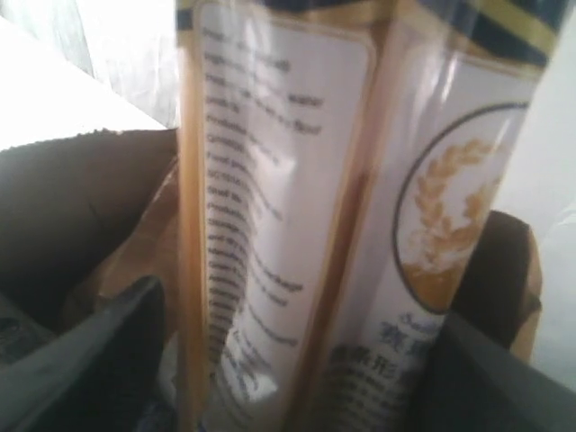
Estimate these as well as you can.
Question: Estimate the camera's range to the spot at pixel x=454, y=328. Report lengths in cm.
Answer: I'd say 9.5 cm.

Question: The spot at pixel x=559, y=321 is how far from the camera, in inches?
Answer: Roughly 17.5 in.

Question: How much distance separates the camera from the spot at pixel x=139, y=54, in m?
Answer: Somewhere near 0.785 m.

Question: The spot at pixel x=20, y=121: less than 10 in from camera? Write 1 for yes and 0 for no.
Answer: 0

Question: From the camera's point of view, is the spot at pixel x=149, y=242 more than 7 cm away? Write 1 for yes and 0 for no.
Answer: 1

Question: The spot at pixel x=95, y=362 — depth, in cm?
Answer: 7.9 cm, roughly.

